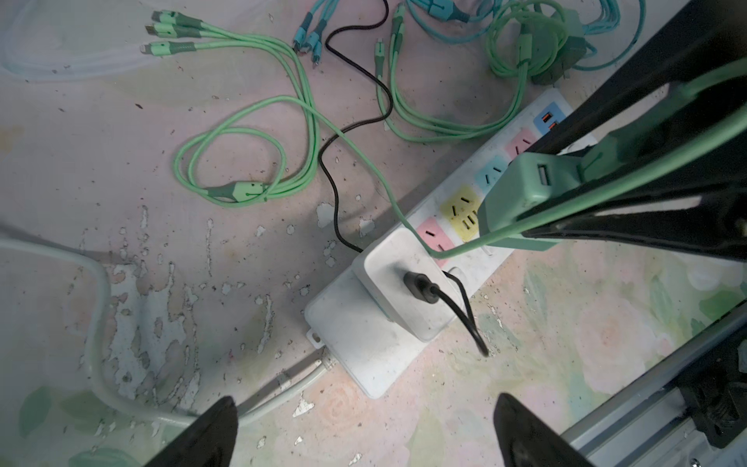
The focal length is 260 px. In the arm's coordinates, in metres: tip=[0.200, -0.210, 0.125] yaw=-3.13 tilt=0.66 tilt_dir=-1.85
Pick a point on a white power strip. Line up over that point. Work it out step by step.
White power strip: at (372, 346)
Spot straight below the gripper: (333, 356)
Gap right in the picture ≈ 0.026 m
Gap up in the picture ≈ 0.006 m
Picture right, in the arm's axes = (cos(yaw), sin(yaw)) = (cos(-3.13), sin(-3.13)) = (-1.000, -0.012)
Picture up, in the arm's axes = (-sin(yaw), cos(yaw)) = (0.012, -1.000)
Move = gap right · picture right + gap up · picture up = 0.026 · (-1.000, -0.012) + 0.006 · (0.012, -1.000) = (-0.026, -0.006) m
Target = tip + move = (0.200, -0.210) + (-0.026, -0.006) = (0.174, -0.216) m
Distance to move = √((-0.026)² + (-0.006)²) = 0.027 m
Lined up before the move (within 0.02 m)? 0.027 ≥ 0.02, so no
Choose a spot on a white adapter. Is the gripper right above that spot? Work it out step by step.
White adapter: at (395, 255)
Spot straight below the gripper: (333, 356)
Gap right in the picture ≈ 0.024 m
Gap up in the picture ≈ 0.057 m
Picture right, in the arm's axes = (cos(yaw), sin(yaw)) = (cos(-3.13), sin(-3.13)) = (-1.000, -0.012)
Picture up, in the arm's axes = (-sin(yaw), cos(yaw)) = (0.012, -1.000)
Move = gap right · picture right + gap up · picture up = 0.024 · (-1.000, -0.012) + 0.057 · (0.012, -1.000) = (-0.023, -0.057) m
Target = tip + move = (0.200, -0.210) + (-0.023, -0.057) = (0.177, -0.267) m
Distance to move = √((-0.023)² + (-0.057)²) = 0.061 m
Lined up (within 0.02 m)? 0.061 ≥ 0.02, so no
